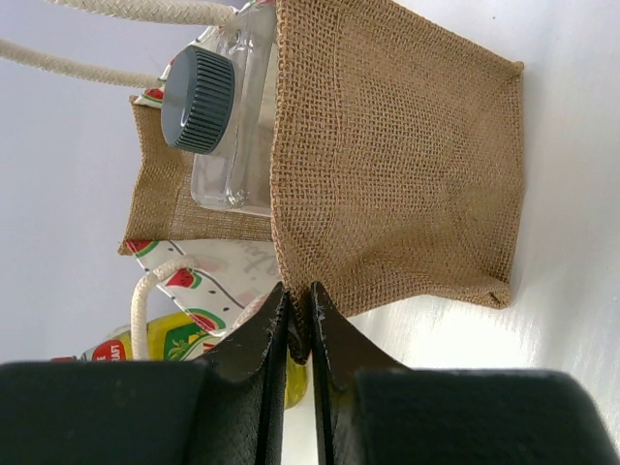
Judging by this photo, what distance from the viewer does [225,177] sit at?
0.130 m

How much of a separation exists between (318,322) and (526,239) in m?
0.156

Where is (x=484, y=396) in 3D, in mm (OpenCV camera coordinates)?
(15, 14, 33)

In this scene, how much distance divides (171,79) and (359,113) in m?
0.069

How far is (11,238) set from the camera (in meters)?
0.490

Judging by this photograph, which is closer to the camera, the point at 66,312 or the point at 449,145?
the point at 449,145

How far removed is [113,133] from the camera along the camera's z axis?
0.530 meters

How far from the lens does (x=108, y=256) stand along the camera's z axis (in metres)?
0.563

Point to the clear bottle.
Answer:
[232,136]

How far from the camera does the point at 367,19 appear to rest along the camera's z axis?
0.468 feet

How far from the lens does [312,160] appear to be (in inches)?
5.20

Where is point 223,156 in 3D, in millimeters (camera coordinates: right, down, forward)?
(-30, -27, 130)

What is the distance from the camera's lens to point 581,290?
0.596 ft

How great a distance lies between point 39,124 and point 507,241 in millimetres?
550

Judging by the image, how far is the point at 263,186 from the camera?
0.431ft

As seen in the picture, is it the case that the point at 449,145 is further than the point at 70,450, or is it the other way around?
the point at 449,145

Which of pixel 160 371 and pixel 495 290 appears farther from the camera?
pixel 495 290

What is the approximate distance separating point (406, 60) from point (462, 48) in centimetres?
3.9
